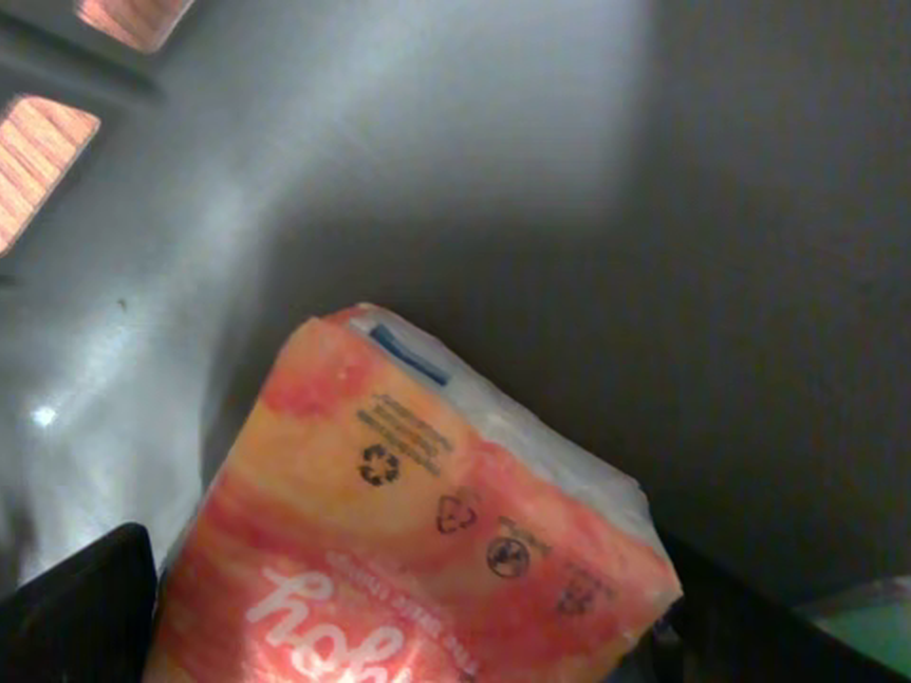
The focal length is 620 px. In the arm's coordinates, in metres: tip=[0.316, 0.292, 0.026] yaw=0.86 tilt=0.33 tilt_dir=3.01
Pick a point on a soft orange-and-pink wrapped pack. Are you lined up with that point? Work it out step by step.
Soft orange-and-pink wrapped pack: at (418, 532)
Going straight down, the gripper lands at: (377, 560)
Error right in the image ~ 0.008 m
Error up in the image ~ 0.018 m
Image right, in the arm's axes = (cos(yaw), sin(yaw)) = (cos(0.86), sin(0.86)) = (0.652, 0.758)
Image up, in the arm's axes = (-sin(yaw), cos(yaw)) = (-0.758, 0.652)
Move = error right * image right + error up * image up = 0.008 * (0.652, 0.758) + 0.018 * (-0.758, 0.652) = (-0.008, 0.018) m
Target = tip + move = (0.316, 0.292) + (-0.008, 0.018) = (0.308, 0.310) m
Length of the move = sqrt((-0.008)**2 + 0.018**2) = 0.01970 m
Lined up (within 0.02 m)? 0.01970 < 0.02, so yes
